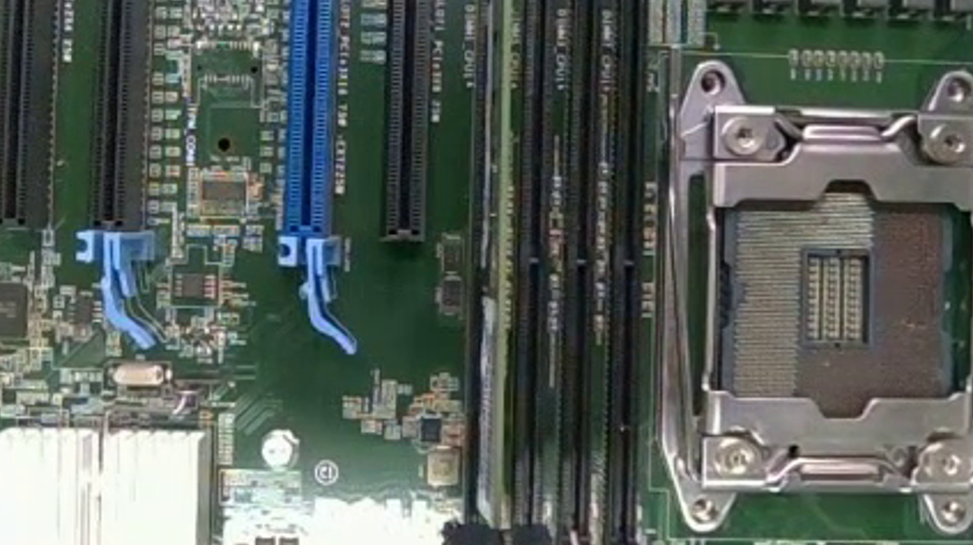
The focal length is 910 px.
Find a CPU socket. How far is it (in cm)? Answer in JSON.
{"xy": [843, 355], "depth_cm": 20.0}
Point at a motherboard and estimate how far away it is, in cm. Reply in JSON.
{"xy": [599, 102], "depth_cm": 20.1}
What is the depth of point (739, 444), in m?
0.197
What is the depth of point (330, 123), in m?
0.196
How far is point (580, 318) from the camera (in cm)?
20.0
